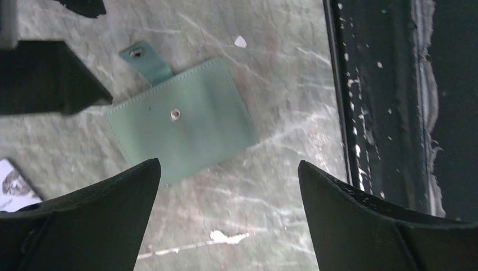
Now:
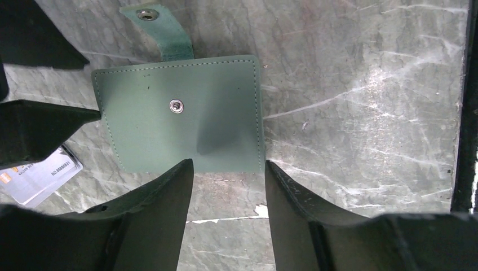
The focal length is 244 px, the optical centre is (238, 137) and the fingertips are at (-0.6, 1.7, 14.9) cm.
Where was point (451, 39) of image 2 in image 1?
[329, 104]
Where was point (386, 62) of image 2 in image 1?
[294, 118]
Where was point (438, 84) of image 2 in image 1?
[327, 132]
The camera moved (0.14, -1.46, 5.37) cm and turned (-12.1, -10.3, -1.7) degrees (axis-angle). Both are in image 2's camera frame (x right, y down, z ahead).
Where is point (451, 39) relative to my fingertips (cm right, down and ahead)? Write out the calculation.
Match in image 1: (329, 104)
Lens distortion: small
Without the rotation = (329, 104) rotated by (12.1, 10.3, 1.7) degrees = (392, 47)
Parallax in x = 392 - 451 = -59 px
Pixels from centre = 392 - 238 = 154 px
Depth = (focal length * move right - pixels from centre * move ahead) / parallax = (244 * 0.14 - 154 * 5.37) / (-59) = (34.16 - 826.98) / (-59) = -792.82 / (-59) = 13.4 cm
Right of the camera = (x - centre x) * depth / focal length = (451 - 238) * 13.4 / 244 = 11.7 cm
Down from the camera = (y - centre y) * depth / focal length = (39 - 137) * 13.4 / 244 = -5.4 cm
Offset = (right, down, depth) - fingertips = (11.7, -5.4, 13.4) - (-0.6, 1.7, 14.9) = (12.3, -7.1, -1.5) cm
Between the fingers? no
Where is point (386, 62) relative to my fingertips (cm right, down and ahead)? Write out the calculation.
Match in image 1: (294, 118)
Lens distortion: small
Without the rotation = (294, 118) rotated by (12.1, 10.3, 1.7) degrees = (348, 64)
Parallax in x = 348 - 386 = -38 px
Pixels from centre = 348 - 238 = 110 px
Depth = (focal length * move right - pixels from centre * move ahead) / parallax = (244 * 0.14 - 110 * 5.37) / (-38) = (34.16 - 590.7) / (-38) = -556.54 / (-38) = 14.6 cm
Right of the camera = (x - centre x) * depth / focal length = (386 - 238) * 14.6 / 244 = 8.9 cm
Down from the camera = (y - centre y) * depth / focal length = (62 - 137) * 14.6 / 244 = -4.5 cm
Offset = (right, down, depth) - fingertips = (8.9, -4.5, 14.6) - (-0.6, 1.7, 14.9) = (9.5, -6.2, -0.3) cm
Between the fingers? no
